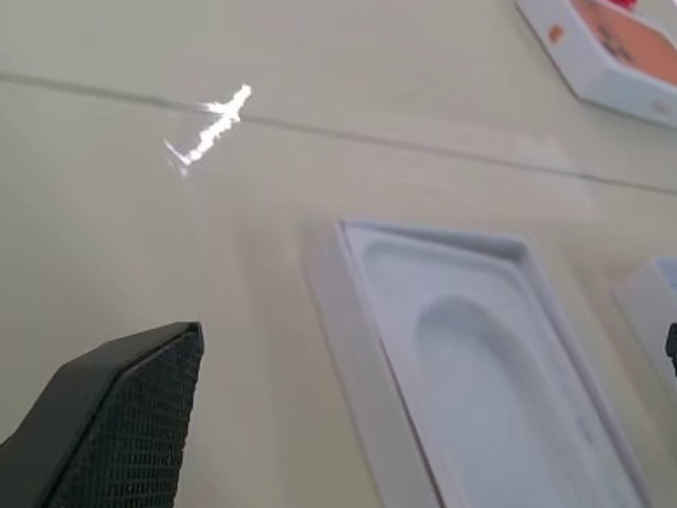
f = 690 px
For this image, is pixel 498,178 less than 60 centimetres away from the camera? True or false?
True

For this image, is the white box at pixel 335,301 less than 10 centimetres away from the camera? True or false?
False

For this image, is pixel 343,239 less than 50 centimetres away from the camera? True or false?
True

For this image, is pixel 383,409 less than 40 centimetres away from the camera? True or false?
True

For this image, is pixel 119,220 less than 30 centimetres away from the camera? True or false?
True

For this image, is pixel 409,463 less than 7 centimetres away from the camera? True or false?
False

